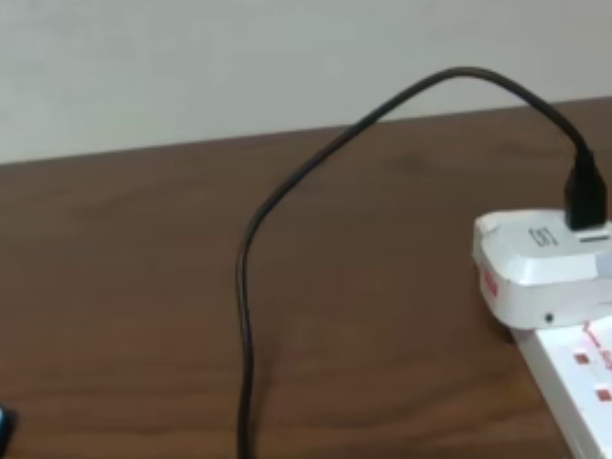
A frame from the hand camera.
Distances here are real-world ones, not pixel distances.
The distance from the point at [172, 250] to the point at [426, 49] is 0.270 m.
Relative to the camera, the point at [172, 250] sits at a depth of 0.473 m.
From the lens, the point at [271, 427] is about 0.334 m away.
